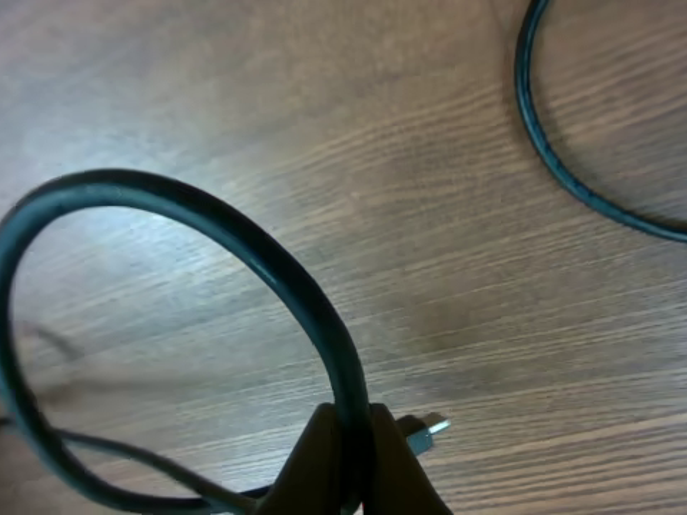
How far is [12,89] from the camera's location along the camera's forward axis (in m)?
0.23

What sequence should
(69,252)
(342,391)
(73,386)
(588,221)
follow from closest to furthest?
(342,391)
(588,221)
(69,252)
(73,386)

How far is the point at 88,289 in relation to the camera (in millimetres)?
247

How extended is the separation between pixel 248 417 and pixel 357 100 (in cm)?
16.5

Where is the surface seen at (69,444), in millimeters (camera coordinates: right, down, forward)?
(-157, 108, 269)

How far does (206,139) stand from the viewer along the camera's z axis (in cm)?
21.1

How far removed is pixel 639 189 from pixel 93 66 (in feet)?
0.79

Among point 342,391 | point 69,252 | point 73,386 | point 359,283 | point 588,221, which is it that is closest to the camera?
point 342,391

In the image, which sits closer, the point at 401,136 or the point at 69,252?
the point at 401,136

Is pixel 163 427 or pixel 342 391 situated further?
pixel 163 427

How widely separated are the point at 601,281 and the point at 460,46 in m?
0.11

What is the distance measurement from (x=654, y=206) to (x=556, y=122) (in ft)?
0.16

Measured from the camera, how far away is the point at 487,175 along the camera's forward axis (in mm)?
185

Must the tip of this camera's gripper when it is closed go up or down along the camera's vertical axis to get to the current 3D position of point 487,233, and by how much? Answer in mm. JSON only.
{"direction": "up", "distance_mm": 44}

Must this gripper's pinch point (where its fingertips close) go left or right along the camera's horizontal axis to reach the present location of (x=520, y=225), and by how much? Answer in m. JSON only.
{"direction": "right", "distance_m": 0.069}

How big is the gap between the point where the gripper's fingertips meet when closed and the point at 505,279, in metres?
0.12

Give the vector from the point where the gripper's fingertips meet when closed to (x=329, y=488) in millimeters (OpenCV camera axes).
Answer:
(-4, -3, -33)

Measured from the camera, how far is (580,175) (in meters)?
0.18

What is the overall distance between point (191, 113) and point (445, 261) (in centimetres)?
13.1

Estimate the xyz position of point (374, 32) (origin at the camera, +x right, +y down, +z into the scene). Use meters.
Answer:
(0.012, -0.089, 0.183)

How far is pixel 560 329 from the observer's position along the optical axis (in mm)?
191

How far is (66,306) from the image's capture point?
253mm

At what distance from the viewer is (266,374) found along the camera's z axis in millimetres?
232

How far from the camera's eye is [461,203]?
0.19 meters

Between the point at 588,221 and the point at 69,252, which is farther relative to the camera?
the point at 69,252

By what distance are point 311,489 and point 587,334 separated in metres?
0.17

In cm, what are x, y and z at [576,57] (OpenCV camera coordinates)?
(8.6, -7.4, 16.7)
